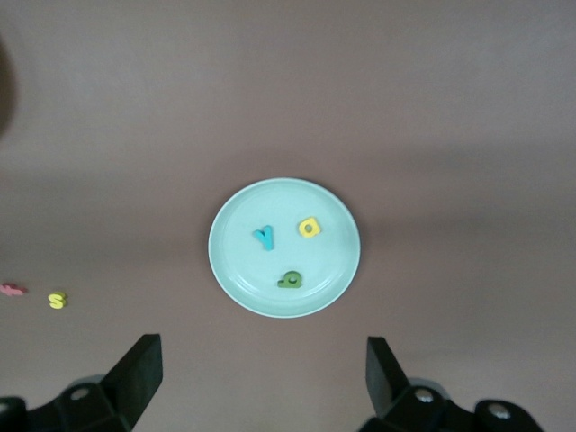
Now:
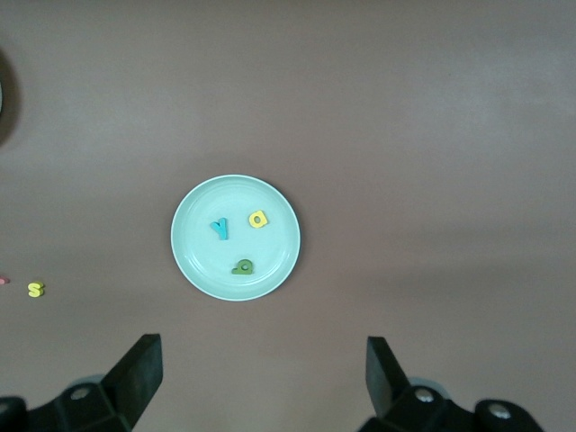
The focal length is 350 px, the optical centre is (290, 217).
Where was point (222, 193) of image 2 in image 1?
[267, 197]
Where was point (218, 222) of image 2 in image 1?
[262, 231]
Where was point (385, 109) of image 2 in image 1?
[472, 95]
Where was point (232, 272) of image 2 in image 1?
[278, 285]
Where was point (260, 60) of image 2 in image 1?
[317, 31]
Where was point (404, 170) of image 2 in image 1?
[487, 171]
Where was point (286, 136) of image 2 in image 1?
[346, 129]
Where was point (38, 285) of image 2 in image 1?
[59, 296]
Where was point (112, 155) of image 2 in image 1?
[134, 151]
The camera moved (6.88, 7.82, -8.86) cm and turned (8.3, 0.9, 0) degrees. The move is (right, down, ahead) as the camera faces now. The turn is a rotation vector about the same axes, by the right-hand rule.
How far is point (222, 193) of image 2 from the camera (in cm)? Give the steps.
Match in image 1: (267, 197)
Lens distortion: small
Corrected for the turn = (267, 197) rotated by (-8.3, -0.9, 0) degrees = (261, 248)
Shift in y = 248 - 193 = 55 px
Pixels from centre = 248 - 217 = 31 px
Depth = (focal length · move down - pixels from centre · move ahead) / shift = (350 · 7.82 - 31 · (-8.86)) / 55 = (2737 - (-274.66)) / 55 = 3011.66 / 55 = 54.8 cm
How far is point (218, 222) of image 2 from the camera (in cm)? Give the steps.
Match in image 1: (262, 231)
Lens distortion: small
Corrected for the turn = (262, 231) rotated by (-8.3, -0.9, 0) degrees = (256, 282)
Shift in y = 282 - 222 = 60 px
Pixels from centre = 282 - 217 = 65 px
Depth = (focal length · move down - pixels from centre · move ahead) / shift = (350 · 7.82 - 65 · (-8.86)) / 60 = (2737 - (-575.9)) / 60 = 3312.9 / 60 = 55.2 cm
